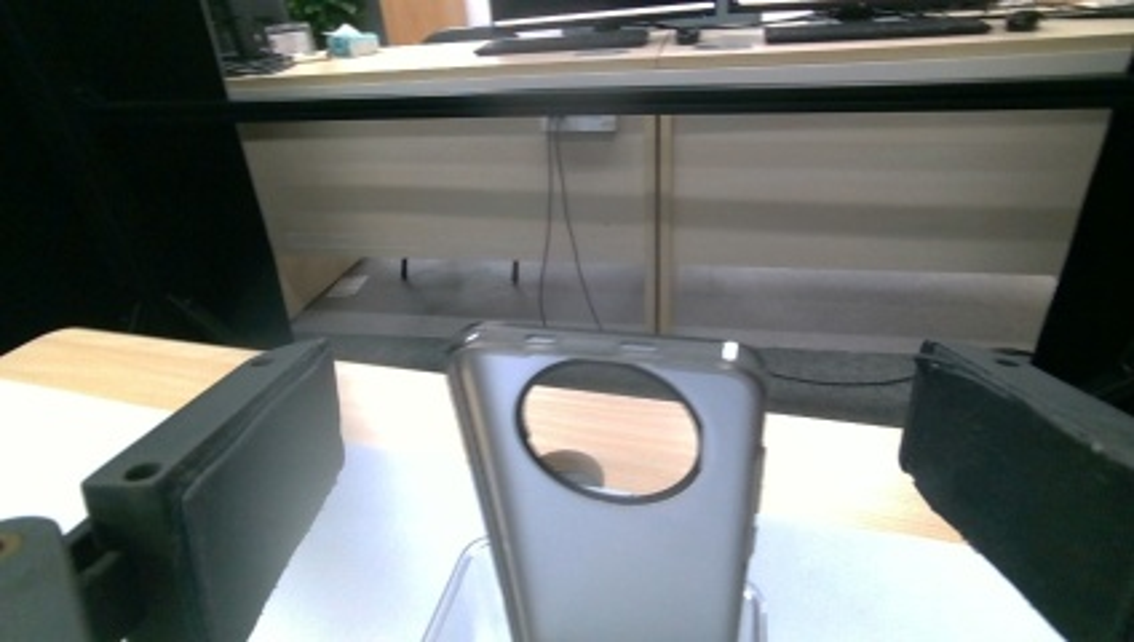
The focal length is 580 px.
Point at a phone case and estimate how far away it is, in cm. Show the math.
Location: (619, 565)
Opposite edges: (477, 482), (758, 482)
Span in pixels = 758 - 477 = 281 px
Actual span: about 8.0 cm
Distance from the camera = focal length * actual span / span in pixels = 580 * 8.0 / 281 = 16.5 cm
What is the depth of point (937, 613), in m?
0.241
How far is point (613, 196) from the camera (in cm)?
140.5
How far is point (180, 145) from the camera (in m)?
1.176
